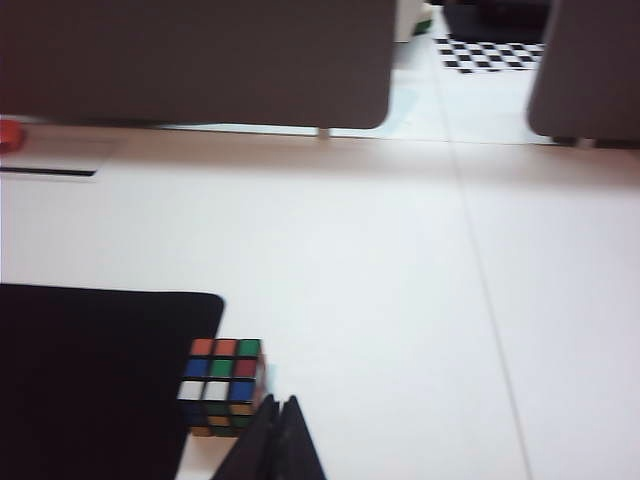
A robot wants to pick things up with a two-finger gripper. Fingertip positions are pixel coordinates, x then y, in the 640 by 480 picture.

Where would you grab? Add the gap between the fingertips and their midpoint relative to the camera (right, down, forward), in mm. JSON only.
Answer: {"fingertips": [[173, 391], [279, 391]], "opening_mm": 88, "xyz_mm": [-82, 126, 376]}

